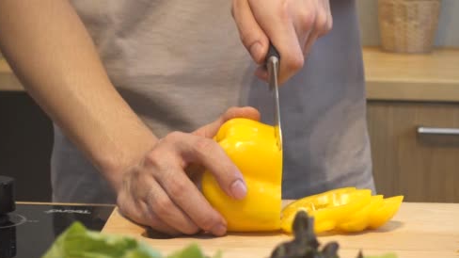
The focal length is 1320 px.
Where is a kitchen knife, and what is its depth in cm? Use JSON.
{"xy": [275, 88], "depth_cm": 105.4}
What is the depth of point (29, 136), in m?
1.769
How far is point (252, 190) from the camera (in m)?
1.065
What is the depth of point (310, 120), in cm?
127.0
